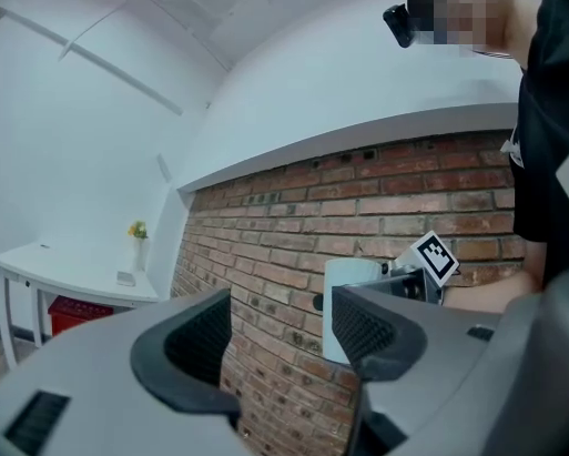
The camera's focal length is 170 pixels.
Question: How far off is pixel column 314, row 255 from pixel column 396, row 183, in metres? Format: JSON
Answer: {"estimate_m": 0.308}

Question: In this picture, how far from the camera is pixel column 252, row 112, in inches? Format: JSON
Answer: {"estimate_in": 26.4}

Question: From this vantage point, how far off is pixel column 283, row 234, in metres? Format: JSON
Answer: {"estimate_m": 0.574}

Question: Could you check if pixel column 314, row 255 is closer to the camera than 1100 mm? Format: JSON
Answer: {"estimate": true}

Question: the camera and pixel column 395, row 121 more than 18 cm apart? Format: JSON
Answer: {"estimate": true}

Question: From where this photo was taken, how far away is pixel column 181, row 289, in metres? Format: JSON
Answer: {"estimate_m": 0.907}

